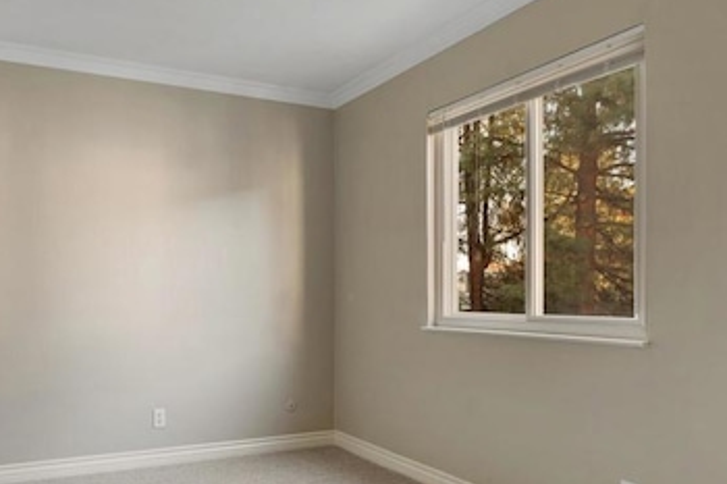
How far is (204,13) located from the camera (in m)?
3.21

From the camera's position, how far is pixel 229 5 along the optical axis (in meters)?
3.15

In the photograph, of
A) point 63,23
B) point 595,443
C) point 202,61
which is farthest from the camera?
point 202,61

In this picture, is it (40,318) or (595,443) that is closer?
(595,443)

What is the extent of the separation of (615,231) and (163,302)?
8.35 ft

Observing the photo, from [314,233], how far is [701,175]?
8.37ft

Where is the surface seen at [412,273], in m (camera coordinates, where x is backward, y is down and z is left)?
(-3.79, 0.19, -0.27)

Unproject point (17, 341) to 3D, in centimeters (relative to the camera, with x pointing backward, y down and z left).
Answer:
(-330, 57, 199)

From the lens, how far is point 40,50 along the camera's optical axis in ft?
11.4

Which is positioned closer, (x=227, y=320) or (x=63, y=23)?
(x=63, y=23)

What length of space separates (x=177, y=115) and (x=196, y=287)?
1122 mm

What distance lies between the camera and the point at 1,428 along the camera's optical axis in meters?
3.21

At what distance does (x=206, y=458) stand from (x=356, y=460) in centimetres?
98

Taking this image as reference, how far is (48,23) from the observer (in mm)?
3165

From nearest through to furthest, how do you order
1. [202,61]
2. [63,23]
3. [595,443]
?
[595,443]
[63,23]
[202,61]

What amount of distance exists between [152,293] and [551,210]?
2.33m

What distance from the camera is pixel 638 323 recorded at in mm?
2631

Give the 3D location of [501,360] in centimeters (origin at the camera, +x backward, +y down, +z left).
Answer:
(-317, 59, -65)

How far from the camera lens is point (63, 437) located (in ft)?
11.2

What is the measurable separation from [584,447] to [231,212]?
2.52 m

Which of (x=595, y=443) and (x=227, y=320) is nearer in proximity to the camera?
(x=595, y=443)

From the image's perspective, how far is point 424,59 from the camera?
12.4 ft

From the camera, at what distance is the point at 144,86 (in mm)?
3878
